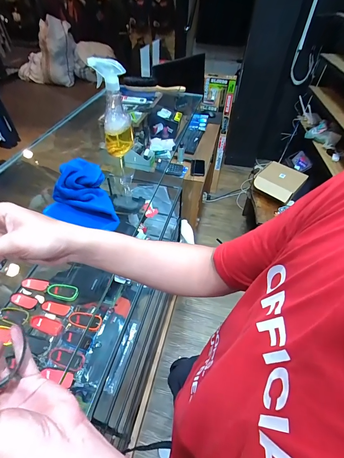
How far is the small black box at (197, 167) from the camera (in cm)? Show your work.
Opposite edges: (197, 159), (197, 176)
Real size ~ 9.2 cm
Size in pixels = 176 - 159 = 17 px
Focal length ~ 250 px
Distance = focal length * real size / size in pixels = 250 * 9.2 / 17 = 135.3 cm
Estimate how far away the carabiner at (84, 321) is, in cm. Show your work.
Opposite edges: (68, 317), (101, 324)
Real size ~ 8.6 cm
Size in pixels = sqrt((101 - 68)**2 + (324 - 317)**2) = 34 px
Distance = focal length * real size / size in pixels = 250 * 8.6 / 34 = 63.2 cm
